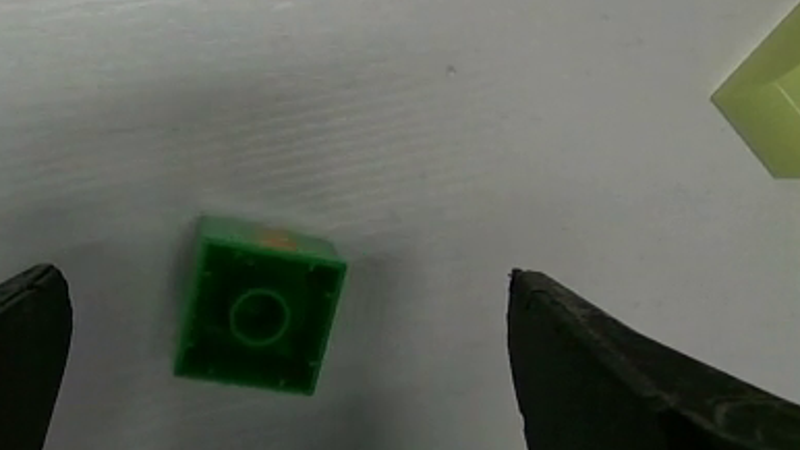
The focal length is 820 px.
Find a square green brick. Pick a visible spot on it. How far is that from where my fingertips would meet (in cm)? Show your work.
Where the fingertips would meet: pixel (284, 288), depth ≈ 14.9 cm
Square green brick: pixel (268, 283), depth ≈ 17.5 cm
Ahead = object depth - fingertip depth = 17.5 - 14.9 = 2.6 cm
Right of the fingertips ≈ -0.4 cm
Down from the fingertips ≈ 0.2 cm
Total distance = √(ahead² + right² + down²) = √(2.6² + (-0.4)² + 0.2²) = 2.6 cm
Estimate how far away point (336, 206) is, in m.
0.196
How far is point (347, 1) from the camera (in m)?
0.186
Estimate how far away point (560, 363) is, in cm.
11.6
